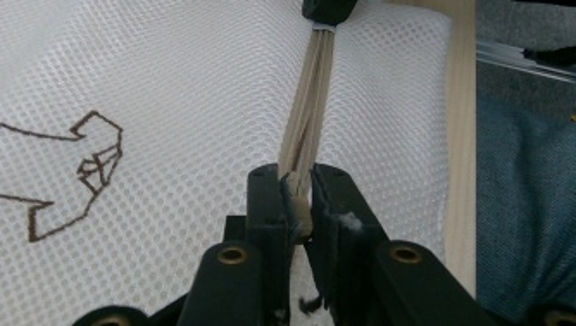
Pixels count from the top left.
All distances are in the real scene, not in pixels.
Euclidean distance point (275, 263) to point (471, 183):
13.7 centimeters
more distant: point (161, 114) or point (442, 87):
Point (442, 87)
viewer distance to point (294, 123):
18.0 centimeters
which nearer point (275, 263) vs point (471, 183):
Point (275, 263)
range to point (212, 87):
19.1 centimeters
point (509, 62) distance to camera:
129.8 centimeters
